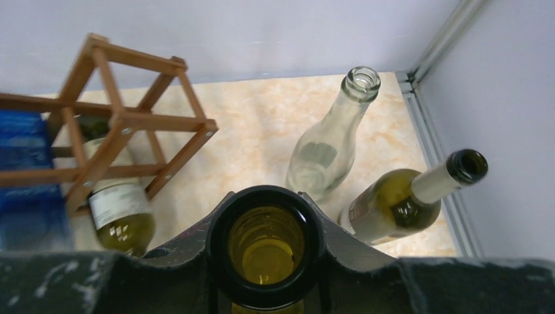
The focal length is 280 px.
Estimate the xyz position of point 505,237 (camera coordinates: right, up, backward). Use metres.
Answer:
(0.380, -0.130, -0.466)

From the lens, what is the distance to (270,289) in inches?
3.01

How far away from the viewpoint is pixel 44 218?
12.31 inches

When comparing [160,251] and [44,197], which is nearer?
[160,251]

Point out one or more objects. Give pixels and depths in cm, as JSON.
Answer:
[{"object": "wine bottle", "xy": [265, 245], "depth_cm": 11.8}]

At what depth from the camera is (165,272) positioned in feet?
0.139

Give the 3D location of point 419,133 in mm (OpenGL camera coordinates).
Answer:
(296, 54, -590)

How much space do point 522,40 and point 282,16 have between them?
1.187 feet

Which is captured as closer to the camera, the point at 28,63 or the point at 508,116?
the point at 508,116

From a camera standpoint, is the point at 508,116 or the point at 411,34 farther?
the point at 411,34

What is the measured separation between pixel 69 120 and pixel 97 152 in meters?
0.101

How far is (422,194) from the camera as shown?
0.879 feet

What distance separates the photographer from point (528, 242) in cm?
42.8

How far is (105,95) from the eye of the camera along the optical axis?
557 millimetres

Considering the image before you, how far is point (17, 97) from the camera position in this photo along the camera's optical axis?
12.81 inches

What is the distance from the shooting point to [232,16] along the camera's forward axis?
46.5 cm

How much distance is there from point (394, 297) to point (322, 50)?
1.902 feet

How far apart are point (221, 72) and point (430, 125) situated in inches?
17.88
